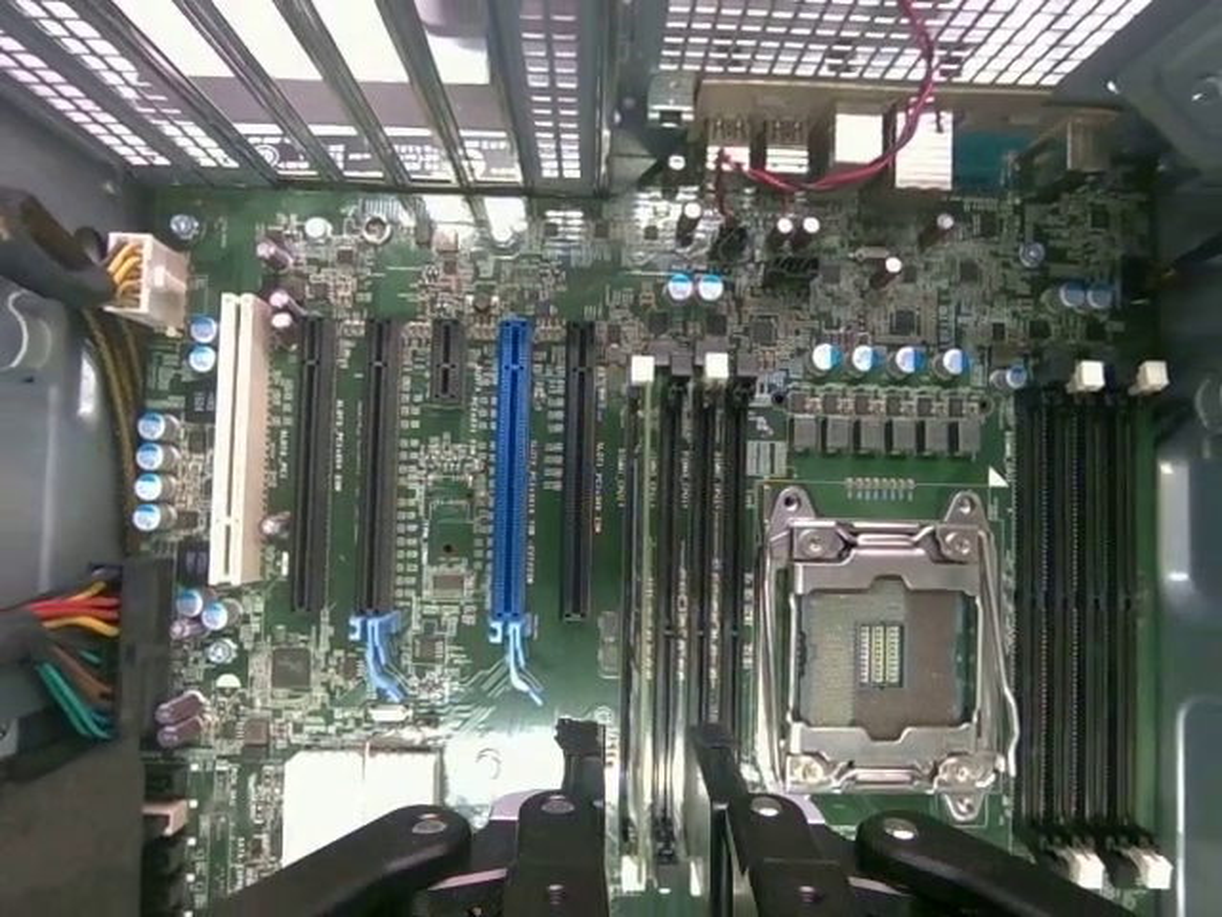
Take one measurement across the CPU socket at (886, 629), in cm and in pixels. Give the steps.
True span: about 8.3 cm
Opposite edges: (886, 520), (886, 789)
Span in the image = 789 - 520 = 269 px
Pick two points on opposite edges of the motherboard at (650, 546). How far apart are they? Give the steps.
True span: about 30.7 cm
Opposite edges: (171, 557), (1145, 535)
Span in the image = sqrt((1145 - 171)^2 + (557 - 535)^2) = 974 px
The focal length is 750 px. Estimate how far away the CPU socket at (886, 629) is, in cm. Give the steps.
Distance = focal length * true span / span in the image = 750 * 8.3 / 269 = 23.1 cm
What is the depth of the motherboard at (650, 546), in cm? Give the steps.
Distance = focal length * true span / span in the image = 750 * 30.7 / 974 = 23.6 cm
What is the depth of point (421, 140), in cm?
20.8
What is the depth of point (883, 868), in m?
0.089
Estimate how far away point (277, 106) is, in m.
0.191
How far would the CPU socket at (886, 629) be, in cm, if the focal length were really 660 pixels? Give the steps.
Distance = focal length * true span / span in the image = 660 * 8.3 / 269 = 20.4 cm
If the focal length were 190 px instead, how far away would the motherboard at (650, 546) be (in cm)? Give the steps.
Distance = focal length * true span / span in the image = 190 * 30.7 / 974 = 6.0 cm
